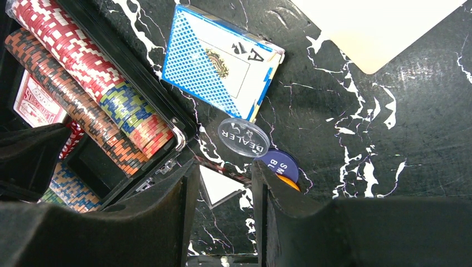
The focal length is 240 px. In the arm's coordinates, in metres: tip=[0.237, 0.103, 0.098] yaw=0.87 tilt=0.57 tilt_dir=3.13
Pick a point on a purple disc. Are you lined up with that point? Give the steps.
Purple disc: pixel (279, 161)
Going straight down, the gripper lands at: (257, 123)
Error right in the picture: about 0.020 m
Error up in the picture: about -0.041 m
Picture right, in the arm's axes = (cos(yaw), sin(yaw)) = (cos(0.87), sin(0.87)) = (0.645, 0.764)
Picture up, in the arm's axes = (-sin(yaw), cos(yaw)) = (-0.764, 0.645)
Move = error right * picture right + error up * picture up = 0.020 * (0.645, 0.764) + (-0.041) * (-0.764, 0.645) = (0.044, -0.011) m
New position = tip + move = (0.237, 0.103) + (0.044, -0.011) = (0.281, 0.092) m
Distance to move = sqrt(0.044^2 + (-0.011)^2) = 0.045 m
Lined up (within 0.02 m)? 0.045 >= 0.02, so no
